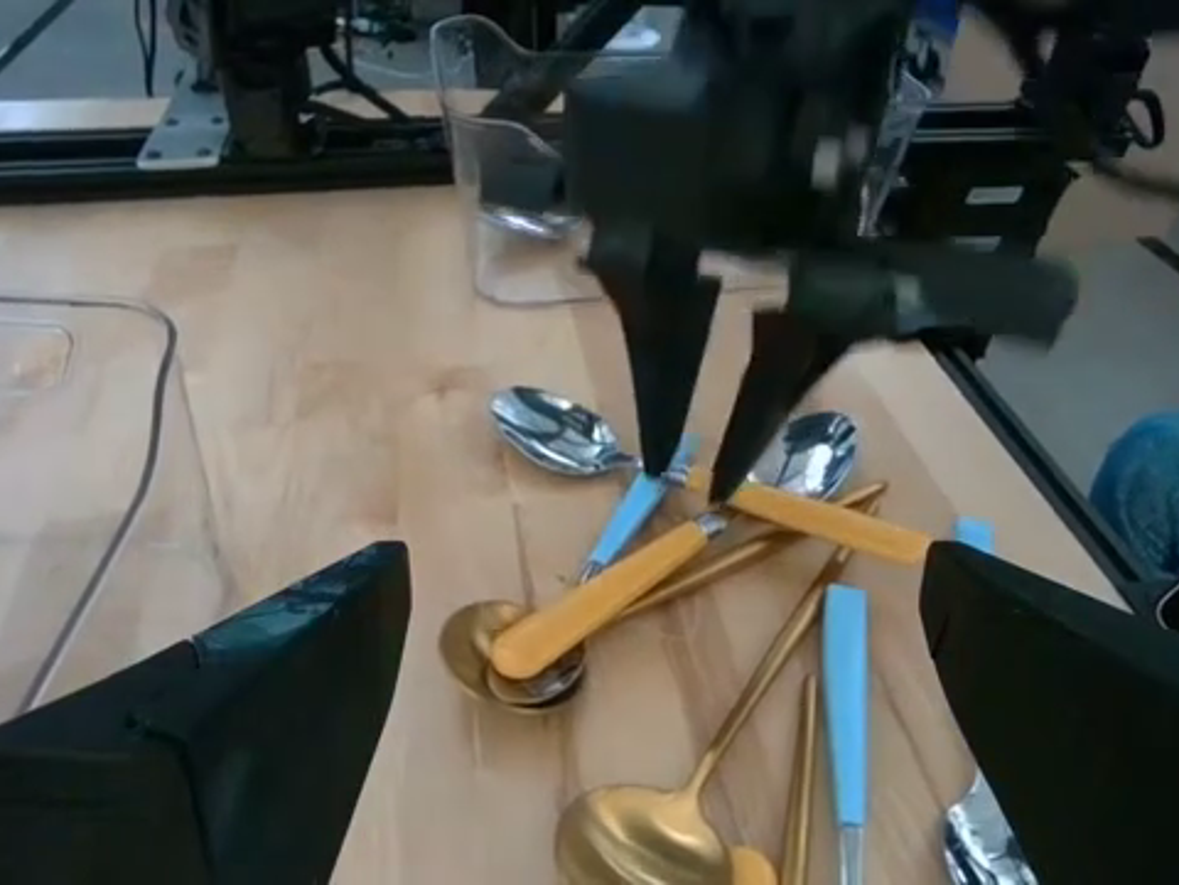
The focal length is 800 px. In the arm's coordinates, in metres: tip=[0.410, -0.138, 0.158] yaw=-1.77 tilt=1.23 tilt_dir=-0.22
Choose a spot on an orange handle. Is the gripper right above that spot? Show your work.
Orange handle: at (551, 630)
Where the gripper would land: below the picture
Error right in the picture ≈ -0.015 m
Error up in the picture ≈ 0.097 m
Picture right, in the arm's axes = (cos(yaw), sin(yaw)) = (cos(-1.77), sin(-1.77)) = (-0.198, -0.980)
Picture up, in the arm's axes = (-sin(yaw), cos(yaw)) = (0.980, -0.198)
Move = error right × picture right + error up × picture up = -0.015 × (-0.198, -0.980) + 0.097 × (0.980, -0.198) = (0.098, -0.005) m
Target = tip + move = (0.410, -0.138) + (0.098, -0.005) = (0.508, -0.143) m
Length of the move = √(0.098² + (-0.005)²) = 0.098 m
Lined up (within 0.02 m)? 0.098 ≥ 0.02, so no
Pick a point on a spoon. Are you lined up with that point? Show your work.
Spoon: at (634, 834)
Where the gripper would land: below the picture
Error right in the picture ≈ 0.009 m
Error up in the picture ≈ 0.030 m
Picture right, in the arm's axes = (cos(yaw), sin(yaw)) = (cos(-1.77), sin(-1.77)) = (-0.198, -0.980)
Picture up, in the arm's axes = (-sin(yaw), cos(yaw)) = (0.980, -0.198)
Move = error right × picture right + error up × picture up = 0.009 × (-0.198, -0.980) + 0.030 × (0.980, -0.198) = (0.028, -0.015) m
Target = tip + move = (0.410, -0.138) + (0.028, -0.015) = (0.438, -0.153) m
Length of the move = √(0.028² + (-0.015)²) = 0.032 m
Lined up (within 0.02 m)? 0.032 ≥ 0.02, so no
